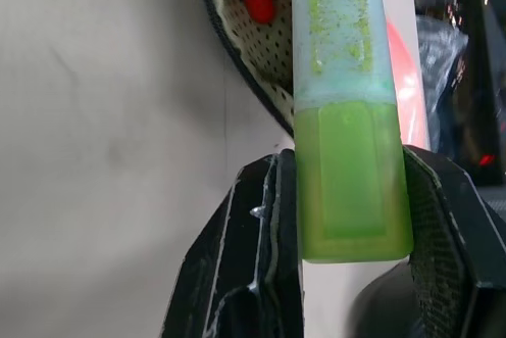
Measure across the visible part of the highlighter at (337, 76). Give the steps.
Real size ≈ 2.4 cm
Endpoints: (294, 80), (391, 72)
Size in the image = √((391 - 294)² + (80 - 72)²) = 97 px
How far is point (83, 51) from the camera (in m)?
0.161
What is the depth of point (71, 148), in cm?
14.9
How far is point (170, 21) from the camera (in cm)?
20.3
